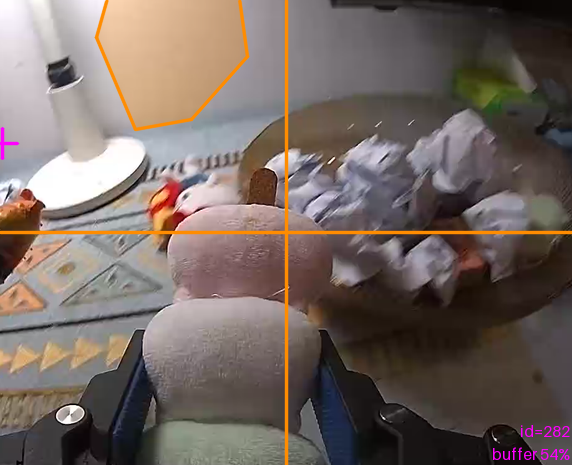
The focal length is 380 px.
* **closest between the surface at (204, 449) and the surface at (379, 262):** The surface at (204, 449)
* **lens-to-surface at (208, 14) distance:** 41.3 centimeters
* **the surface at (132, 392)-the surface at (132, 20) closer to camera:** The surface at (132, 392)
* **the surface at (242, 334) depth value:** 9.8 centimeters
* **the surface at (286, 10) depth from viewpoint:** 42.9 centimeters
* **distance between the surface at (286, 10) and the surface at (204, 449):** 48.2 centimeters
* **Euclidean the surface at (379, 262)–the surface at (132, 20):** 40.8 centimeters
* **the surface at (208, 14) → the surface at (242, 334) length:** 43.8 centimeters
